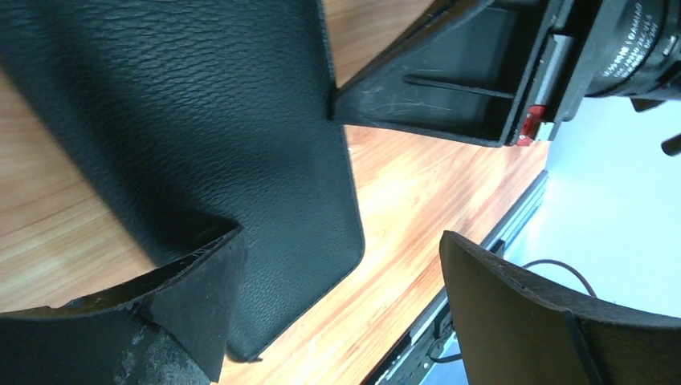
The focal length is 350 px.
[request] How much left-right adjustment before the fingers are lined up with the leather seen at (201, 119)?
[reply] 2.1 inches left
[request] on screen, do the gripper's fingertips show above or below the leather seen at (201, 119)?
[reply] below
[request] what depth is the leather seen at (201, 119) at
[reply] approx. 5.1 inches
